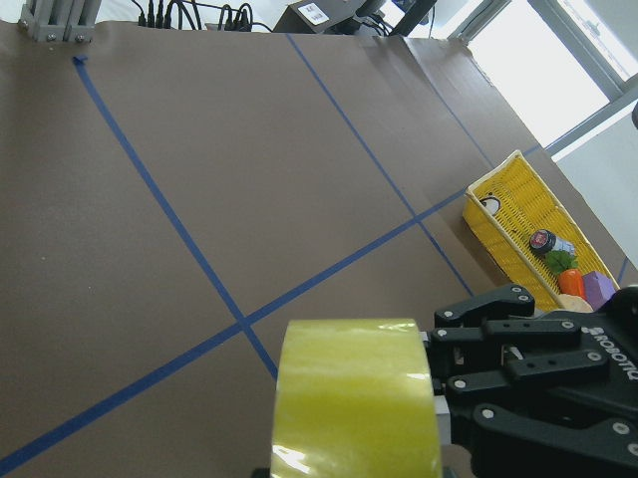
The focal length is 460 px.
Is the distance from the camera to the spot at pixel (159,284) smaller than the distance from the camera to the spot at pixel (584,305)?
Yes.
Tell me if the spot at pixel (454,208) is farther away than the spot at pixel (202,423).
Yes.
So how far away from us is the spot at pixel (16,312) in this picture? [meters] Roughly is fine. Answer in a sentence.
The photo places the spot at pixel (16,312) at a depth of 0.36 metres.
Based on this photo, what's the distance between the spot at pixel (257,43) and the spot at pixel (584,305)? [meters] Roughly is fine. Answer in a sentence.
The real-world distance between the spot at pixel (257,43) and the spot at pixel (584,305) is approximately 0.71 metres.
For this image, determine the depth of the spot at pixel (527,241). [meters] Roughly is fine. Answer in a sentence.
The spot at pixel (527,241) has a depth from the camera of 0.94 metres.
